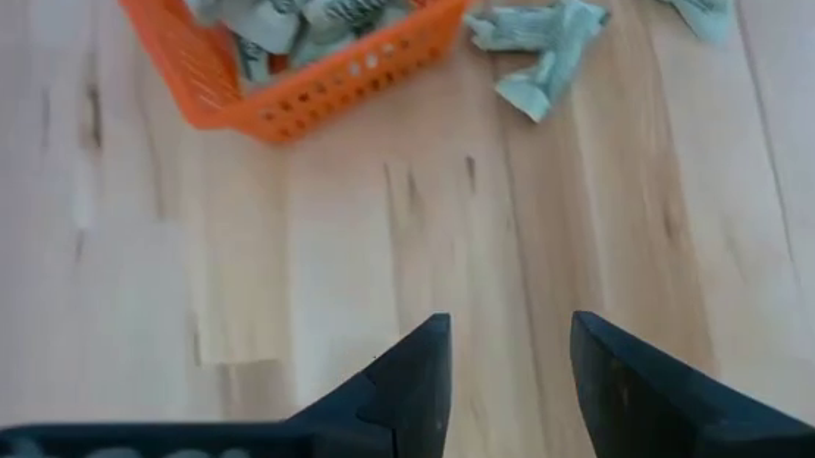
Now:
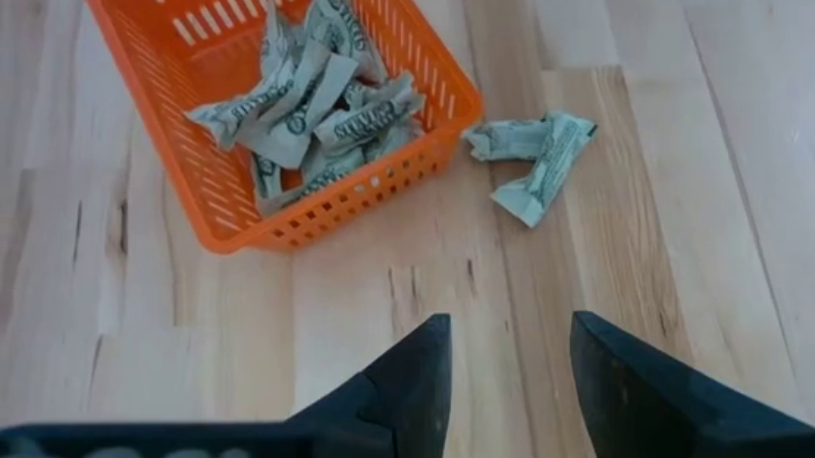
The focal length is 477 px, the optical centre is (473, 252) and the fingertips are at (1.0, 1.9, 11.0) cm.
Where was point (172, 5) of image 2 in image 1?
out of view
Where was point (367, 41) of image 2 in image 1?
out of view
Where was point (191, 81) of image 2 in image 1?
out of view
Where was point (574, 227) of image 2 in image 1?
[581, 124]
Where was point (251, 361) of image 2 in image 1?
[243, 260]
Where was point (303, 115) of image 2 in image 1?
out of view
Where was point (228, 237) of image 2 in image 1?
[211, 112]
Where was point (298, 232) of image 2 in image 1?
[289, 118]
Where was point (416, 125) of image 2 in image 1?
[414, 7]
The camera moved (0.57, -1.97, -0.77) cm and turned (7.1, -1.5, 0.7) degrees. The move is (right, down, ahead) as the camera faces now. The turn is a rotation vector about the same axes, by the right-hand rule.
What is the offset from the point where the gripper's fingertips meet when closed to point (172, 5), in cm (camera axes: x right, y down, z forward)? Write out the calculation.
Same point in image 1: out of view, so can't triangulate
Depth by eye ≈ 22.4 cm
Right of the camera ≈ -14.3 cm
Down from the camera ≈ -11.8 cm
Offset = (right, down, depth) - fingertips = (-14.3, -11.8, 22.4) - (1.0, 1.9, 11.0) = (-15.3, -13.7, 11.4) cm
Would closing now pinch that exact spot? no
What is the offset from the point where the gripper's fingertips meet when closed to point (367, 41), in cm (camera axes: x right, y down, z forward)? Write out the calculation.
Same point in image 1: out of view, so can't triangulate
Depth by eye ≈ 23.5 cm
Right of the camera = (x - centre x) × depth / focal length = (367 - 473) × 23.5 / 477 = -5.2 cm
Down from the camera = (y - centre y) × depth / focal length = (41 - 252) × 23.5 / 477 = -10.4 cm
Offset = (right, down, depth) - fingertips = (-5.2, -10.4, 23.5) - (1.0, 1.9, 11.0) = (-6.2, -12.3, 12.5) cm
Would closing now pinch that exact spot? no
